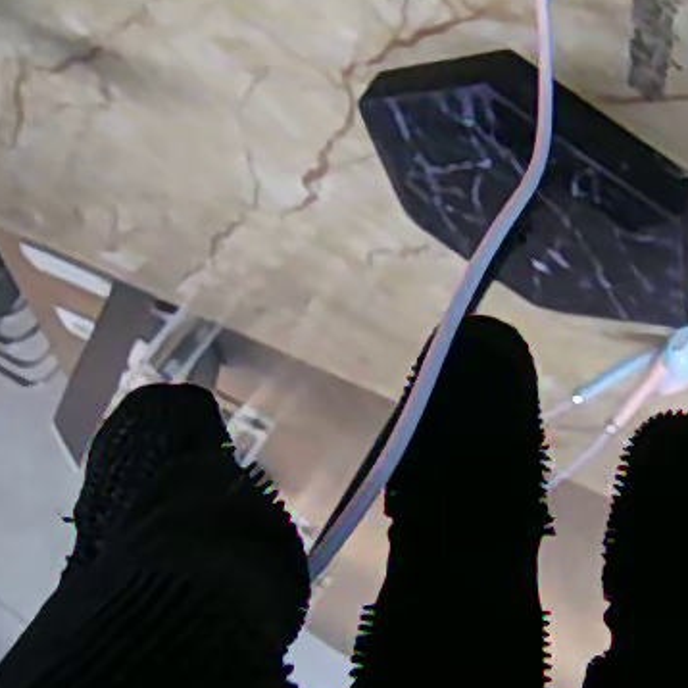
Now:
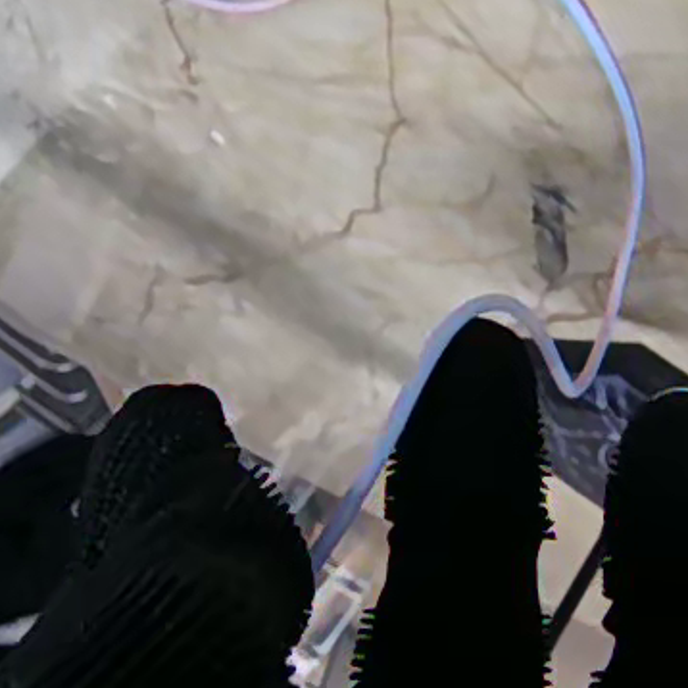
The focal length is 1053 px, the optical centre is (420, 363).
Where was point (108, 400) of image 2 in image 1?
[8, 268]
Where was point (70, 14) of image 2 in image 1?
out of view
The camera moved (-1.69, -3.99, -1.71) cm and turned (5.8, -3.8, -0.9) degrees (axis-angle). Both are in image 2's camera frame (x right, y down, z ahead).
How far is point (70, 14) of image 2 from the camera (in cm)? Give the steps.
Match in image 1: out of view, so can't triangulate
Depth by eye ≈ 28.8 cm
